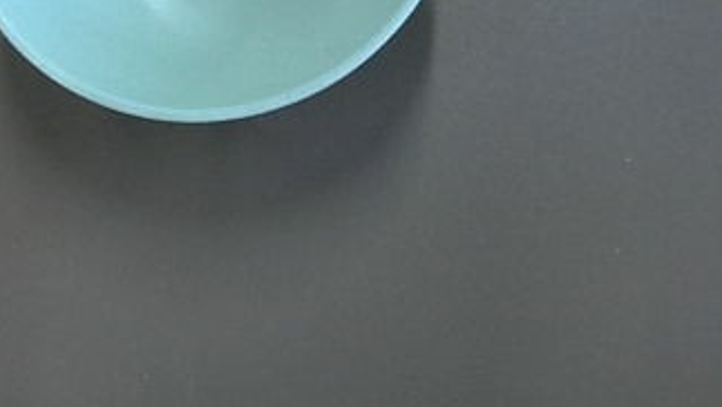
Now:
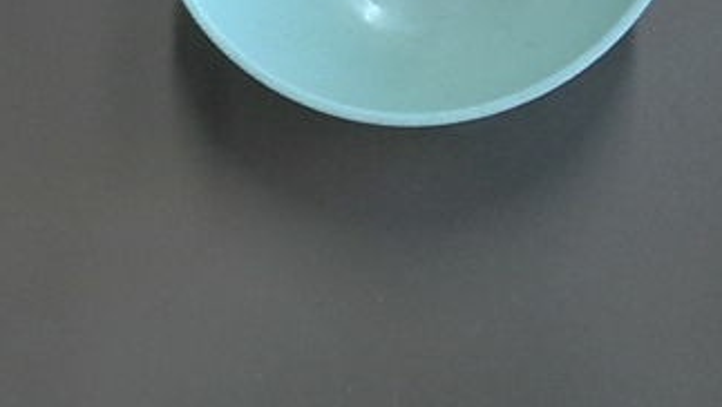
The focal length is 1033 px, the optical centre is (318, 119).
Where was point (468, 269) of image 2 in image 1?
[265, 264]
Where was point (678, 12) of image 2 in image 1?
[474, 25]
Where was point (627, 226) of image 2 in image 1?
[415, 227]
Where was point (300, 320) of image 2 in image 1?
[104, 309]
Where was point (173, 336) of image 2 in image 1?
out of view
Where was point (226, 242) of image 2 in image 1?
[38, 231]
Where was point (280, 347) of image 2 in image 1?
[83, 334]
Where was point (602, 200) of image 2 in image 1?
[394, 201]
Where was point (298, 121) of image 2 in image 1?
[113, 117]
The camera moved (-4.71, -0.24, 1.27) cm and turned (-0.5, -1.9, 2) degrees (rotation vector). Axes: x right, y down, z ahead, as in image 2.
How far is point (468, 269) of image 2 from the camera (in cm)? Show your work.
Match in image 1: (265, 264)
Lens distortion: small
Corrected for the turn = (265, 264) rotated by (0.5, 1.9, -2) degrees = (304, 256)
Disparity in x = 304 - 468 = -164 px
Pixels from centre = 304 - 318 = -14 px
Depth = (focal length × move right - pixels from centre × move ahead) / disparity = (1033 × (-4.71) - (-14) × 1.27) / (-164) = (-4865.43 - (-17.78)) / (-164) = -4847.65 / (-164) = 29.6 cm
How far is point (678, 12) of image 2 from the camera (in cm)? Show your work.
Match in image 1: (474, 25)
Lens distortion: small
Corrected for the turn = (474, 25) rotated by (0.5, 1.9, -2) degrees = (506, 9)
Disparity in x = 506 - 678 = -172 px
Pixels from centre = 506 - 318 = 188 px
Depth = (focal length × move right - pixels from centre × move ahead) / disparity = (1033 × (-4.71) - 188 × 1.27) / (-172) = (-4865.43 - 238.76) / (-172) = -5104.19 / (-172) = 29.7 cm
